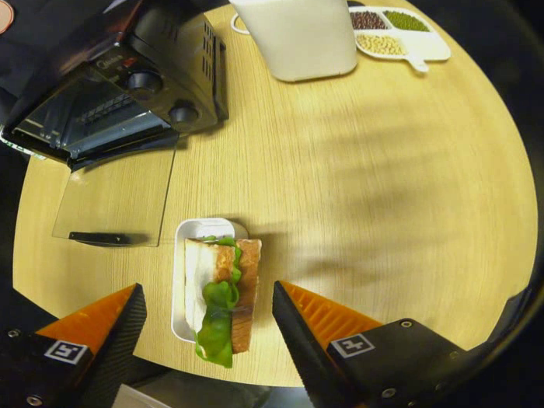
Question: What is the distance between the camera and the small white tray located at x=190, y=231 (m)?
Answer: 0.252 m or so.

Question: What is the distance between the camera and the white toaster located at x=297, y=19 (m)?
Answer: 0.187 m or so.

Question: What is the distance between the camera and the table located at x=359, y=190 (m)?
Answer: 0.252 m or so.

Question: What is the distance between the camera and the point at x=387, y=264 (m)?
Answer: 0.228 m or so.

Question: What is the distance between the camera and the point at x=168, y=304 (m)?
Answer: 0.274 m or so.

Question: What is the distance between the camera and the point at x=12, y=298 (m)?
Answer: 0.475 m or so.

